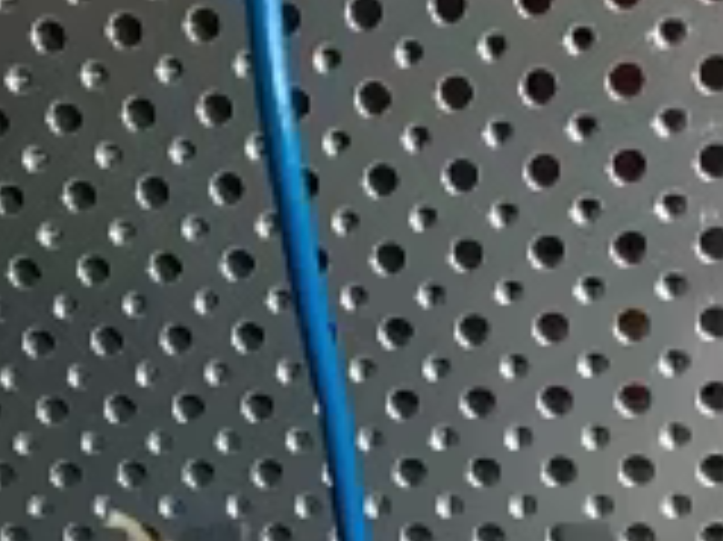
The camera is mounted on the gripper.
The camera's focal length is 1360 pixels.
Measured from the camera, the surface at (34, 125) is 35.6 centimeters away.
The distance from the camera to the surface at (152, 197) is 35.9 centimeters.
The estimated depth of the surface at (547, 306) from the camera is 34.4 centimeters.
The surface at (584, 415) is at a depth of 35.1 centimeters.
In camera coordinates, the surface at (716, 79) has a depth of 32.3 centimeters.
